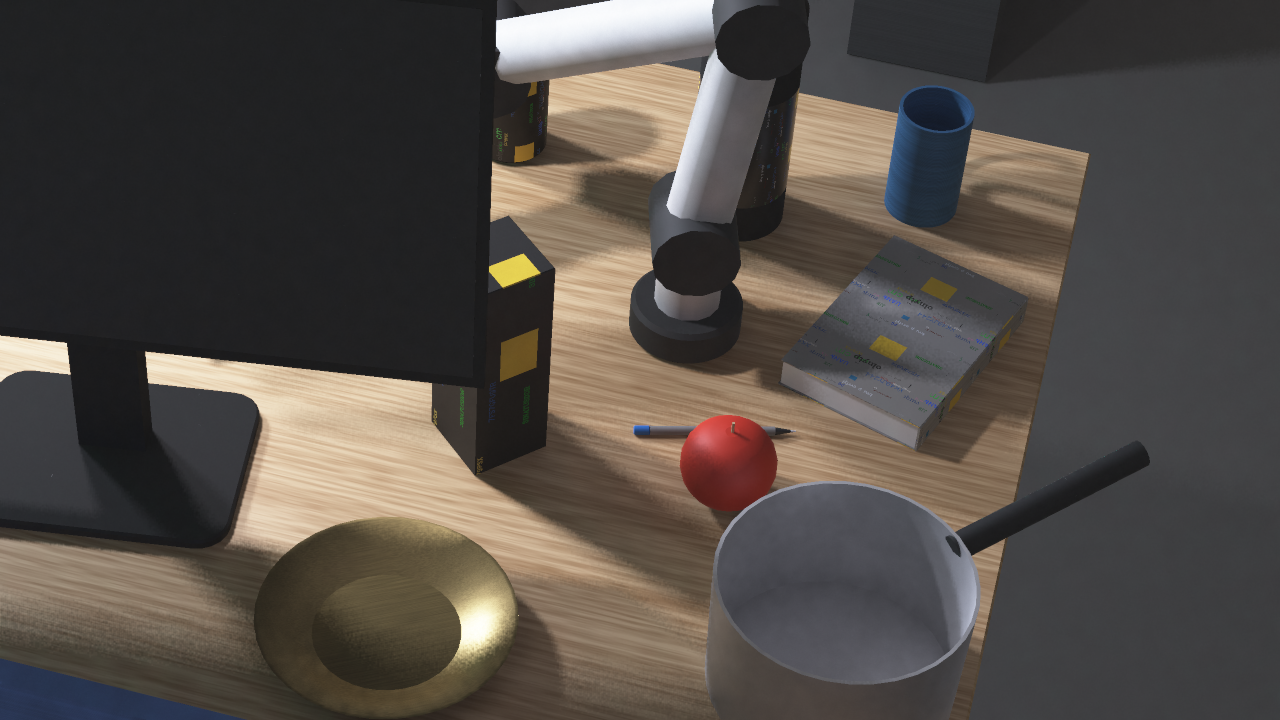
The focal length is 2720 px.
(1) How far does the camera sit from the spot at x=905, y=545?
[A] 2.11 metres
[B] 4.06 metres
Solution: A
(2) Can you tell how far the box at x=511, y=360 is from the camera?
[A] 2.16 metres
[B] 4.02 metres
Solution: A
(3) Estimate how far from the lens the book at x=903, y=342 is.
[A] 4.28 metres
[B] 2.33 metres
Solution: B
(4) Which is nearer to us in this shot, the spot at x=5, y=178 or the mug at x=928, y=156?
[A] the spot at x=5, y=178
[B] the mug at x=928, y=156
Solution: A
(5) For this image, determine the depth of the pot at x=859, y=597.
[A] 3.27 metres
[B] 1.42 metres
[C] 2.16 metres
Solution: C
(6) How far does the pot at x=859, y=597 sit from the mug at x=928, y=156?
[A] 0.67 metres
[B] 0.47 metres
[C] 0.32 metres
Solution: B
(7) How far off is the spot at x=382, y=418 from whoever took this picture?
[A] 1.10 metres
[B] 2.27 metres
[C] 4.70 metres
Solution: B
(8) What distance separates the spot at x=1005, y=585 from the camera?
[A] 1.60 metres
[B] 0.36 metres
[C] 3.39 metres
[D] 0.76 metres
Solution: C
